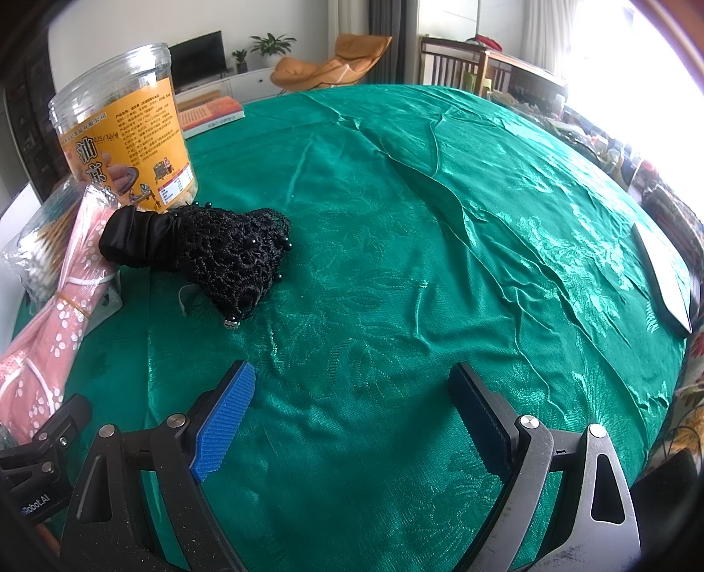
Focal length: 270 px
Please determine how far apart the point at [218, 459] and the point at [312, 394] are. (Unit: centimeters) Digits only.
5.5

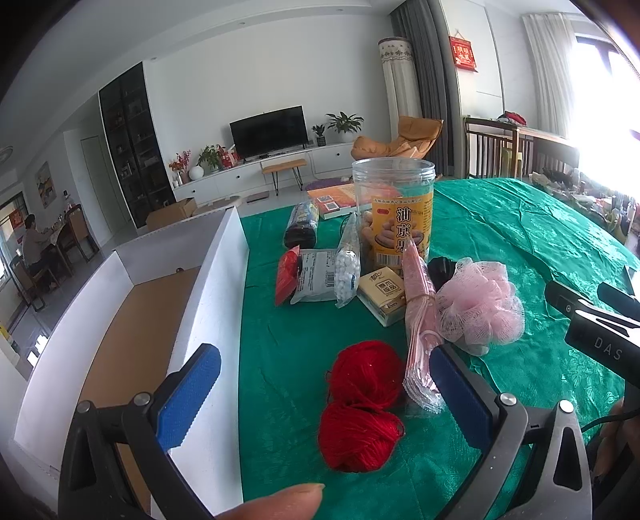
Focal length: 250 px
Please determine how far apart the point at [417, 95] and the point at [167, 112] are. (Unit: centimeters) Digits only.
312.3

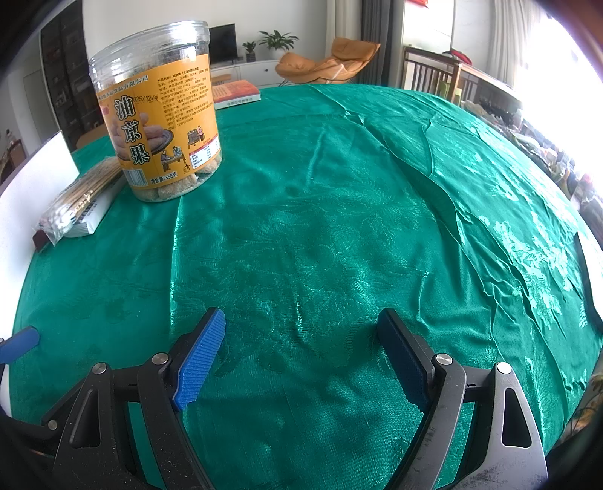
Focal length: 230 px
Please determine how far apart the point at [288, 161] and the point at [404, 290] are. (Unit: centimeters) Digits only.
17.0

